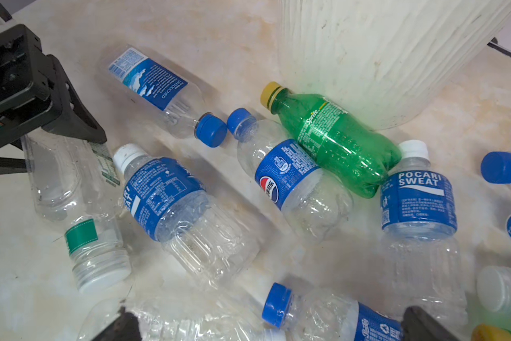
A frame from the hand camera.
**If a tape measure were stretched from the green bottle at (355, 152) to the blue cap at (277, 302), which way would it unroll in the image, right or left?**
left

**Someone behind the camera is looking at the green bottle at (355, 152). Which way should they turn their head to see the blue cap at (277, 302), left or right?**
left

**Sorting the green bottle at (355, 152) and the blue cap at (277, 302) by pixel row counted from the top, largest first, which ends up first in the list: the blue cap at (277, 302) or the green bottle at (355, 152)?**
the blue cap

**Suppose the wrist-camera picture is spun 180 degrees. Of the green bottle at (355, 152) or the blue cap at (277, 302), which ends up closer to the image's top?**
the blue cap

